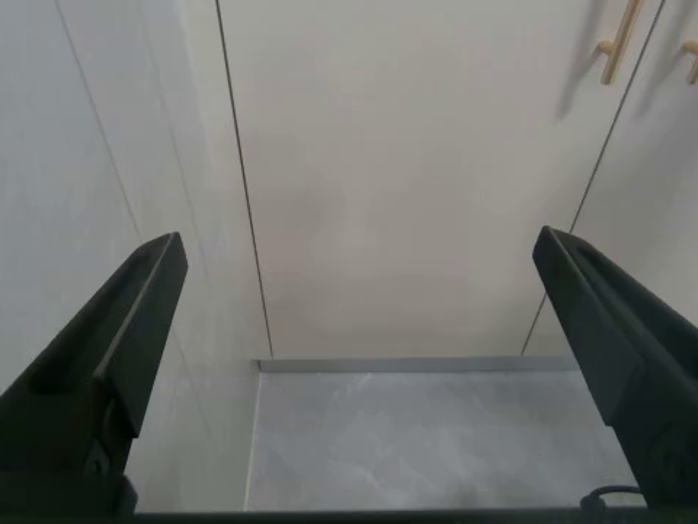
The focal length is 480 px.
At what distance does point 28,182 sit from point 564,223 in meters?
0.571

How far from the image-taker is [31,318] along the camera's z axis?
21.3cm

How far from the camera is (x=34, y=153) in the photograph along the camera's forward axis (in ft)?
0.709

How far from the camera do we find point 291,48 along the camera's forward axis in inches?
17.36

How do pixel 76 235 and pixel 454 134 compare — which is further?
pixel 454 134

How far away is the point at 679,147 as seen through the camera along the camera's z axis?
1.775 ft

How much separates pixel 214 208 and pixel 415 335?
1.231 ft

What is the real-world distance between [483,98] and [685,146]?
0.247 m

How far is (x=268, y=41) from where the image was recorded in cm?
43.5

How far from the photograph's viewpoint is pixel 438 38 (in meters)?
0.442

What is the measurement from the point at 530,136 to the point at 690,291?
398mm

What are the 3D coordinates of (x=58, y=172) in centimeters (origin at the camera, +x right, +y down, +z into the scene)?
(-14.9, -4.6, 23.5)

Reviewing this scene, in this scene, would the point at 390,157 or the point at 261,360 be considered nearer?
the point at 390,157

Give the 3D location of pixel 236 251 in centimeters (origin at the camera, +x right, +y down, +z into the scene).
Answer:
(-14.4, -1.4, 59.8)

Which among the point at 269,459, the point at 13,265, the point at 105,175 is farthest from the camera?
the point at 269,459

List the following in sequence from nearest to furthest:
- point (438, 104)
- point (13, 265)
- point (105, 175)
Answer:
1. point (13, 265)
2. point (105, 175)
3. point (438, 104)

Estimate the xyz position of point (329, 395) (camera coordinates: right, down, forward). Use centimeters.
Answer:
(-3.4, 22.0, 78.3)

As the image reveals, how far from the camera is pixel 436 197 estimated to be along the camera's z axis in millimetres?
565

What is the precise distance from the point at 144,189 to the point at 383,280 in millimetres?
378

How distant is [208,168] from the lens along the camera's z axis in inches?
19.76

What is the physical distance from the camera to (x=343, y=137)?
50.6 cm

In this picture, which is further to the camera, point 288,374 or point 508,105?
point 288,374

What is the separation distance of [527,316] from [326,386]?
338mm
